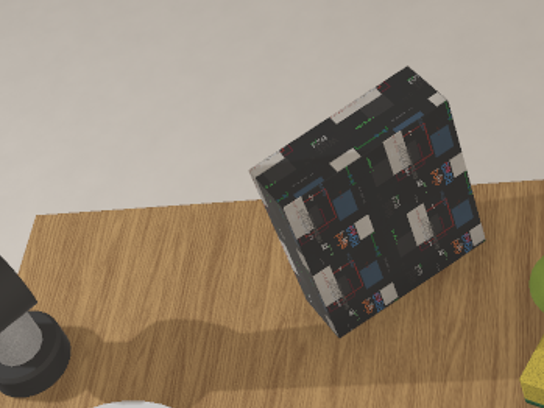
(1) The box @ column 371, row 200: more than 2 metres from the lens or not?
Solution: no
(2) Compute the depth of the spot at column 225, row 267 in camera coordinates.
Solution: roughly 1.44 metres
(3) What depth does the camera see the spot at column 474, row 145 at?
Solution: roughly 2.28 metres
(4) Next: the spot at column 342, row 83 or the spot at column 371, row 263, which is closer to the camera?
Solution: the spot at column 371, row 263
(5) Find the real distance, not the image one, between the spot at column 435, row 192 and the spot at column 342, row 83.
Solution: roughly 1.19 metres
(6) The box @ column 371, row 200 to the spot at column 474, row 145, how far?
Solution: roughly 1.07 metres
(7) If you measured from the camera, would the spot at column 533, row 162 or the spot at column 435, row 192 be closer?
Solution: the spot at column 435, row 192
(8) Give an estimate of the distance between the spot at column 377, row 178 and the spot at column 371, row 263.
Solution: roughly 0.10 metres
